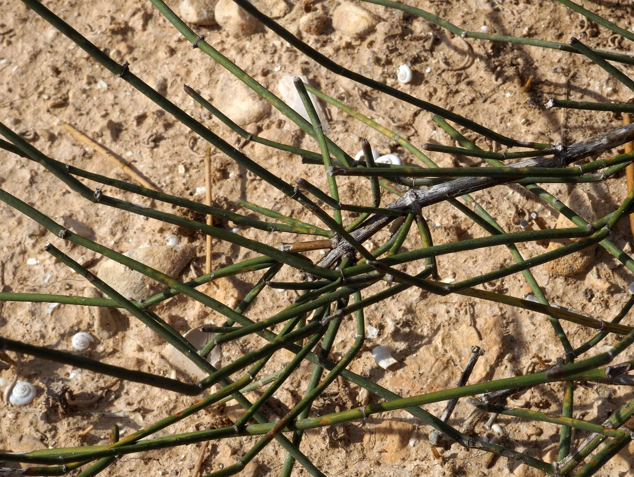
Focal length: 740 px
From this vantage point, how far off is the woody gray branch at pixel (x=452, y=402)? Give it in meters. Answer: ~0.162 meters
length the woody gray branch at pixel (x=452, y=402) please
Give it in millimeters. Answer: ~24 millimeters
